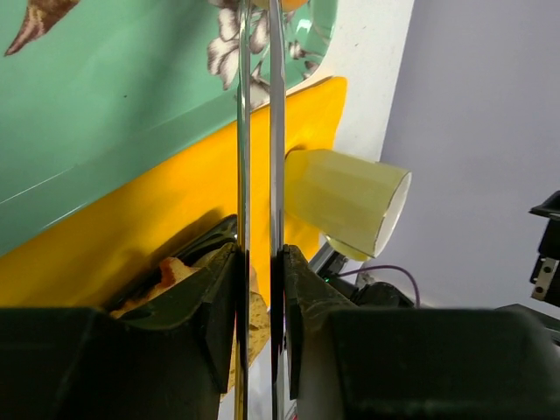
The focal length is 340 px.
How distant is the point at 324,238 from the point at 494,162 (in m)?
0.34

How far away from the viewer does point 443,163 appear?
2.130 ft

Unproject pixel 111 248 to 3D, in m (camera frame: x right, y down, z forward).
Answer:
(-0.090, 0.019, 0.191)

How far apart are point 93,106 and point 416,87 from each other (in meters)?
0.57

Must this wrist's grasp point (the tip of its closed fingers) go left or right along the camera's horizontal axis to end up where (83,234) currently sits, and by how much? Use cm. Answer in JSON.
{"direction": "left", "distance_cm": 9.1}

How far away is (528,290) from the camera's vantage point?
0.70 metres

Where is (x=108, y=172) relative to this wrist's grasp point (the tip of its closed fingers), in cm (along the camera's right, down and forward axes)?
(-7.8, -3.7, 2.2)

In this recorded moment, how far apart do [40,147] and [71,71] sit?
3.5 centimetres

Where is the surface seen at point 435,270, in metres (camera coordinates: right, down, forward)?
(0.380, 0.135, 0.802)

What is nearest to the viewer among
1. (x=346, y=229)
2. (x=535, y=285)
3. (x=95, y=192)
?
(x=95, y=192)

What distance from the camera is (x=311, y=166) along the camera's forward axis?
0.31 meters

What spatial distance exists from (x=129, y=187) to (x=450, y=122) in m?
0.58

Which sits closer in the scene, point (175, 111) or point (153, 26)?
point (153, 26)

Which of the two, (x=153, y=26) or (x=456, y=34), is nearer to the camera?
(x=153, y=26)

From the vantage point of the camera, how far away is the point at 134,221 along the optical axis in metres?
0.20

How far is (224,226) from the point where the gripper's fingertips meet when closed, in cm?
9.9

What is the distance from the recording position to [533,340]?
3.2 centimetres

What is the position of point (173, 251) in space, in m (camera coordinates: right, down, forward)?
(-0.069, 0.026, 0.238)

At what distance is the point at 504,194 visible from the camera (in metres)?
0.62

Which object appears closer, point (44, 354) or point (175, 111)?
point (44, 354)

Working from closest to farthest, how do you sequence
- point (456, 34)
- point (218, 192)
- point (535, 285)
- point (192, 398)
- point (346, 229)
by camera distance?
point (192, 398) → point (218, 192) → point (346, 229) → point (535, 285) → point (456, 34)

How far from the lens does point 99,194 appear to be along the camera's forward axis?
0.17 meters

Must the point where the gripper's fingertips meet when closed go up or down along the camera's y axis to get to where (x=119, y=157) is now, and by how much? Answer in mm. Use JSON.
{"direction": "up", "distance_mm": 45}

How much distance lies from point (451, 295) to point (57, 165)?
0.87 meters

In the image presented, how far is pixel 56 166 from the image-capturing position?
0.507 feet

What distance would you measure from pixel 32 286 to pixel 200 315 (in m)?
0.13

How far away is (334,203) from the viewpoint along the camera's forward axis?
0.30 metres
